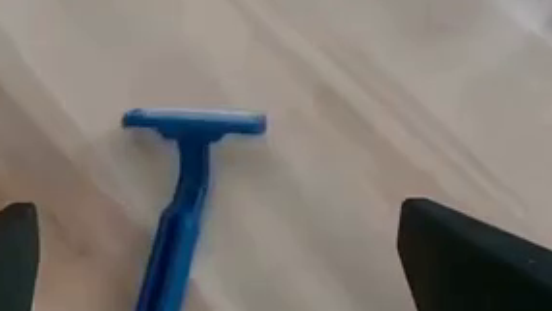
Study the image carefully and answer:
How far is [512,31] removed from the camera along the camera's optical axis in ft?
0.699

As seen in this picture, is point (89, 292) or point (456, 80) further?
point (456, 80)

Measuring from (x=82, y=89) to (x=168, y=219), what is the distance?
5.2cm

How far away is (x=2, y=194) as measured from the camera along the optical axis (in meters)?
0.173

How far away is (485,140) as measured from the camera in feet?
0.646

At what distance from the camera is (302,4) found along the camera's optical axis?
21.0 centimetres

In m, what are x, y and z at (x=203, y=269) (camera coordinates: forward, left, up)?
(0.172, 0.020, -0.031)

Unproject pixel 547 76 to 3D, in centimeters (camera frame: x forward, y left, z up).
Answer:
(20.8, -8.2, 2.5)

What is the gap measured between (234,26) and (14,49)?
7.2 centimetres

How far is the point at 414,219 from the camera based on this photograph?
10.8 centimetres

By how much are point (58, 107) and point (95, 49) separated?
0.076 ft

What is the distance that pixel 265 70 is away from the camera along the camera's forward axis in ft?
0.651

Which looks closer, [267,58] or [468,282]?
[468,282]

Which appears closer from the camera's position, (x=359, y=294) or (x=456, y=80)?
(x=359, y=294)

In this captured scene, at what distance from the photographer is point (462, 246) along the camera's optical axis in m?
0.094

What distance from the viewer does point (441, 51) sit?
208 millimetres

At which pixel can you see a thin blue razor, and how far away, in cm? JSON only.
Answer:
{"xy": [163, 250], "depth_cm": 16.7}

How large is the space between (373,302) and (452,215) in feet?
0.248
